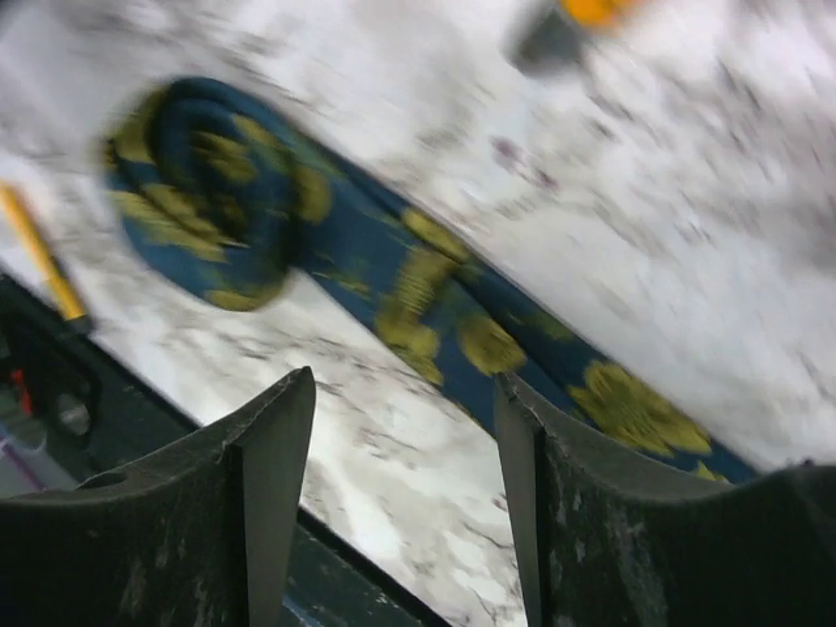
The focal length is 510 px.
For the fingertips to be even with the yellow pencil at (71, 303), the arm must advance 118 millimetres.
